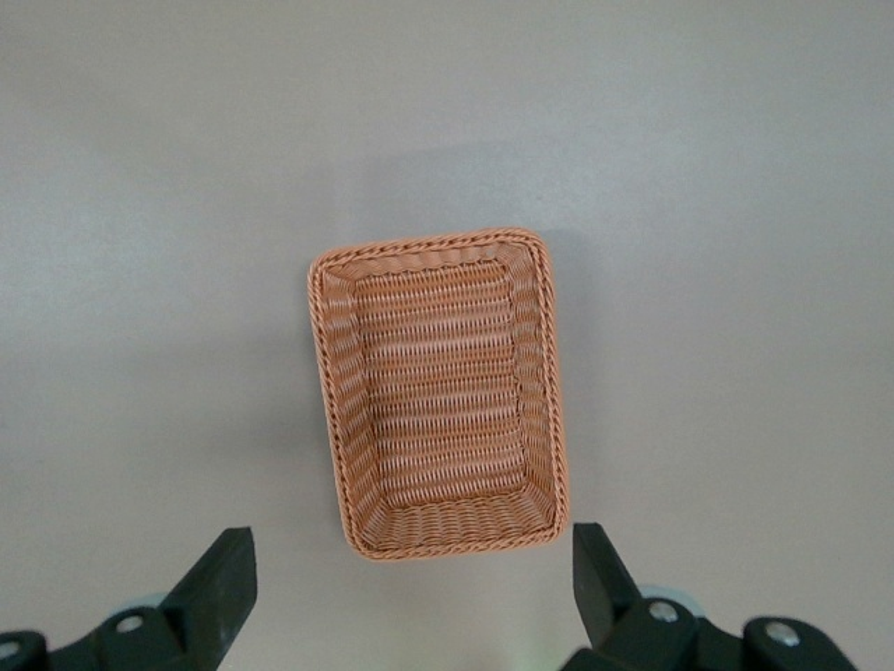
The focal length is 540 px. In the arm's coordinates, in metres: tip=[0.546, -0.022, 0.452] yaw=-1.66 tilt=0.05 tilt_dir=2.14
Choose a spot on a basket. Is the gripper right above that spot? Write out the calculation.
Basket: at (436, 327)
Going straight down, the gripper lands at: (453, 333)
Gap right in the picture ≈ -0.018 m
Gap up in the picture ≈ 0.006 m
Picture right, in the arm's axes = (cos(yaw), sin(yaw)) = (cos(-1.66), sin(-1.66)) = (-0.089, -0.996)
Picture up, in the arm's axes = (-sin(yaw), cos(yaw)) = (0.996, -0.089)
Move = gap right × picture right + gap up × picture up = -0.018 × (-0.089, -0.996) + 0.006 × (0.996, -0.089) = (0.008, 0.017) m
Target = tip + move = (0.546, -0.022) + (0.008, 0.017) = (0.554, -0.005) m
Distance to move = √(0.008² + 0.017²) = 0.019 m
Lined up (within 0.02 m)? 0.019 < 0.02, so yes
